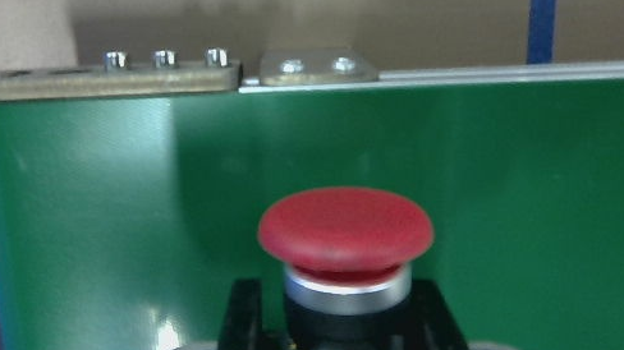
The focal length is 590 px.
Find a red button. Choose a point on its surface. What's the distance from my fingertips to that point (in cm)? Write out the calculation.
Where the fingertips would meet: pixel (342, 313), depth ~ 16.0 cm
Red button: pixel (336, 233), depth ~ 13.6 cm
Forward = object depth - fingertip depth = 13.6 - 16.0 = -2.4 cm
Right of the fingertips ~ -0.3 cm
Down from the fingertips ~ -2.7 cm
Total distance = sqrt(forward**2 + right**2 + down**2) = sqrt((-2.4)**2 + (-0.3)**2 + (-2.7)**2) = 3.6 cm
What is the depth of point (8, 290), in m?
0.175
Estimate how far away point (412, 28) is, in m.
0.230
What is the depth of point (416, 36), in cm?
23.0
